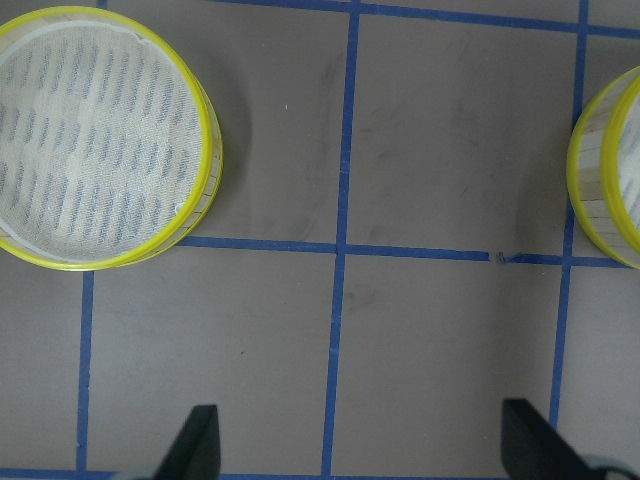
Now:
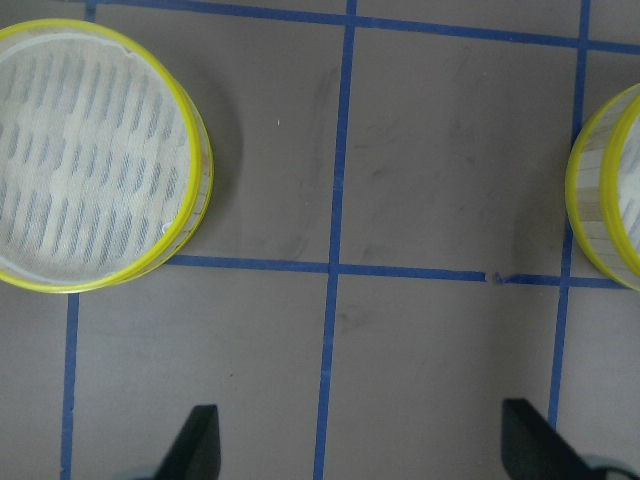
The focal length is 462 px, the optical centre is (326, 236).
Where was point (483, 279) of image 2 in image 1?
[487, 259]
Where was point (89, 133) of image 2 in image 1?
[103, 117]
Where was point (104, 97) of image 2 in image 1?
[117, 82]
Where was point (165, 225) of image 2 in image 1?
[177, 206]
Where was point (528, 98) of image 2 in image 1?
[529, 82]
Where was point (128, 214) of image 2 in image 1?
[141, 196]
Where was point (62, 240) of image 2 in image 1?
[78, 221]
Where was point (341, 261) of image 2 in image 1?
[348, 241]
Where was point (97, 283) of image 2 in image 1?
[113, 261]
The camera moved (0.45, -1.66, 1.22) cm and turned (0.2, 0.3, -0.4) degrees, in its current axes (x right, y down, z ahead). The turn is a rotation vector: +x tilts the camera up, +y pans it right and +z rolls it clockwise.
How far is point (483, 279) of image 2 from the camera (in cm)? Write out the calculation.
Match in image 1: (487, 259)
Lens distortion: small
With the camera's turn undone = (487, 259) rotated by (-0.2, -0.3, 0.4) degrees = (484, 262)
Parallax in y = 262 − 279 = -17 px
Pixels from centre = 262 − 236 = 26 px
Depth = (focal length × move down − pixels from centre × move ahead) / parallax = (462 × (-1.66) − 26 × 1.22) / (-17) = (-766.92 − 31.72) / (-17) = -798.64 / (-17) = 47.0 cm
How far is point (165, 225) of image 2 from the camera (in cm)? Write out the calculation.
Match in image 1: (177, 206)
Lens distortion: small
With the camera's turn undone = (177, 206) rotated by (-0.2, -0.3, 0.4) degrees = (175, 207)
Parallax in y = 207 − 225 = -18 px
Pixels from centre = 207 − 236 = -29 px
Depth = (focal length × move down − pixels from centre × move ahead) / parallax = (462 × (-1.66) − (-29) × 1.22) / (-18) = (-766.92 − (-35.38)) / (-18) = -731.54 / (-18) = 40.6 cm
